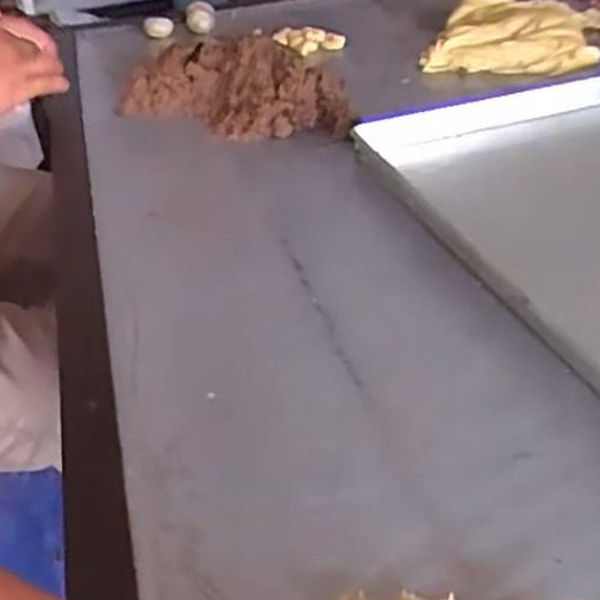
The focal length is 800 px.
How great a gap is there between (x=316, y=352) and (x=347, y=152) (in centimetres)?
32.4

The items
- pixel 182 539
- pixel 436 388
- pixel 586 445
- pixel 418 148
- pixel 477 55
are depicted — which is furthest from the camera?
pixel 477 55

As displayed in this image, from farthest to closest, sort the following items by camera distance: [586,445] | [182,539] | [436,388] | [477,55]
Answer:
1. [477,55]
2. [436,388]
3. [586,445]
4. [182,539]

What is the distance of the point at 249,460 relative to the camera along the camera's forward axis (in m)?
0.463

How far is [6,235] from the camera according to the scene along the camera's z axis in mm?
1004

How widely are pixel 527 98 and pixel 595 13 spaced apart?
292mm

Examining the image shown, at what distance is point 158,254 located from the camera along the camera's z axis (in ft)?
2.185

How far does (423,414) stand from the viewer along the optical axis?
19.19 inches

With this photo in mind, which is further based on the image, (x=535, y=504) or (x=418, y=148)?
(x=418, y=148)

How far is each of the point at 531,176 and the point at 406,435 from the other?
18.28 inches

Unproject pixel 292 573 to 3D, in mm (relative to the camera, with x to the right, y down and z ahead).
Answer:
(-4, 138, 398)

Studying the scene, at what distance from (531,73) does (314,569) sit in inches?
28.49

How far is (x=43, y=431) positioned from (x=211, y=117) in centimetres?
40.2

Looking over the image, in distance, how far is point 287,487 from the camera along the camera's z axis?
0.444 m

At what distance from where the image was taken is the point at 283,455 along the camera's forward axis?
1.532 feet

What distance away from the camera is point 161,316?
1.947ft

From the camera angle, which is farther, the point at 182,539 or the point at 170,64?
the point at 170,64

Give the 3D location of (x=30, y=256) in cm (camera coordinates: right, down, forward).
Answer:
(-33.8, -5.4, 98.2)

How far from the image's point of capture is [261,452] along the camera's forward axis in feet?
1.534

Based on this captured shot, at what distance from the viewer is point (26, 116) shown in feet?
7.341

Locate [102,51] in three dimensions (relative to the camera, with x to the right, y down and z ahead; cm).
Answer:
(-30.9, -38.7, 124.6)

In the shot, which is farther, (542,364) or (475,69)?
(475,69)

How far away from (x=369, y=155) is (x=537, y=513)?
1.380ft
